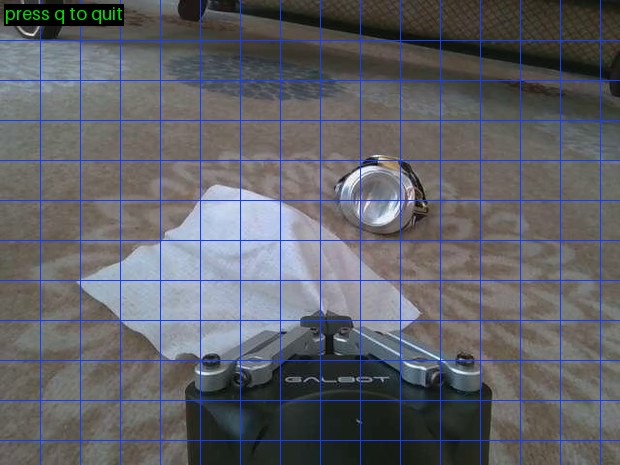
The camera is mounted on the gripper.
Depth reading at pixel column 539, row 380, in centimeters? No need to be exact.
It's roughly 23 centimetres from the lens.
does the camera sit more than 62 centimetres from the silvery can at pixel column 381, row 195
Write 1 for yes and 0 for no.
0
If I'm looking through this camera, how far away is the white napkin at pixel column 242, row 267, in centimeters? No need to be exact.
The depth is 26 centimetres.
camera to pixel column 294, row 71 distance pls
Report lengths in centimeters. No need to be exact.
Roughly 87 centimetres.
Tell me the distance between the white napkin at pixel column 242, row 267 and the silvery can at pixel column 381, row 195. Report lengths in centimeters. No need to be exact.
Close to 15 centimetres.
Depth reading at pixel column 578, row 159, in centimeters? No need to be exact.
About 61 centimetres from the camera.
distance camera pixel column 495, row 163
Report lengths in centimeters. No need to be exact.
I'd estimate 54 centimetres.
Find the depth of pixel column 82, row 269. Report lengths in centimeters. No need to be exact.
Approximately 26 centimetres.
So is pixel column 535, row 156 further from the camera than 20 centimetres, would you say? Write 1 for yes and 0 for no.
1
